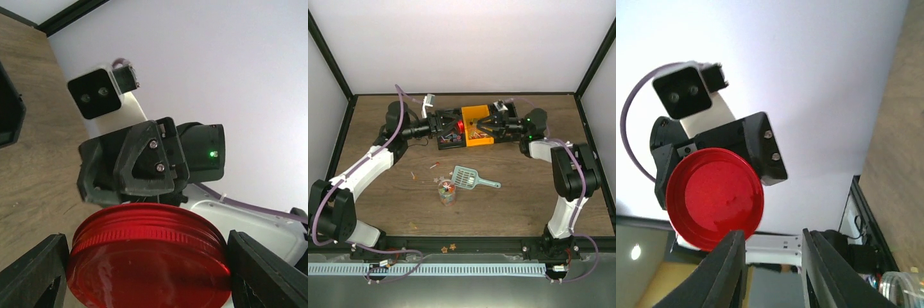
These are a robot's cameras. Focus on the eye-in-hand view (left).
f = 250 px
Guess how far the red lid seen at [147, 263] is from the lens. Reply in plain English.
From where the picture was taken, the red lid seen at [147, 263] is about 7.8 centimetres away.
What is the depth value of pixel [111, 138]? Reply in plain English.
Looking through the camera, pixel [111, 138] is about 23.3 centimetres away.
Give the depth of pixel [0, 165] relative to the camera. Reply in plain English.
From the viewpoint of this photo, pixel [0, 165] is 40.2 centimetres away.
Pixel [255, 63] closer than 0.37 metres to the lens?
No
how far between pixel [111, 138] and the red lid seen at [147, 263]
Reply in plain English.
The distance separating pixel [111, 138] and the red lid seen at [147, 263] is roughly 16.7 centimetres.
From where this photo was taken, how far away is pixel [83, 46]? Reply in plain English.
Pixel [83, 46] is at a depth of 73.6 centimetres.
